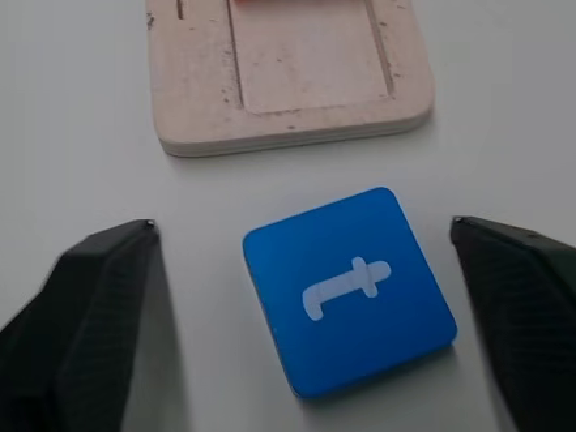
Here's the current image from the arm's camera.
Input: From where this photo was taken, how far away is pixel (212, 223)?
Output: about 10.5 centimeters
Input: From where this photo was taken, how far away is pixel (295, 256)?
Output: about 9.3 centimeters
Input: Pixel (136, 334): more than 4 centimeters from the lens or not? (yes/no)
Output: yes
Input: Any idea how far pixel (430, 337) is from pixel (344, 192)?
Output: about 3.4 centimeters
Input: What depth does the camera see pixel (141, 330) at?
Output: about 9.6 centimeters
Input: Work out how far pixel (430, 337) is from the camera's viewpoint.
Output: about 9.1 centimeters
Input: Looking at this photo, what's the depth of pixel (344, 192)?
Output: about 10.9 centimeters
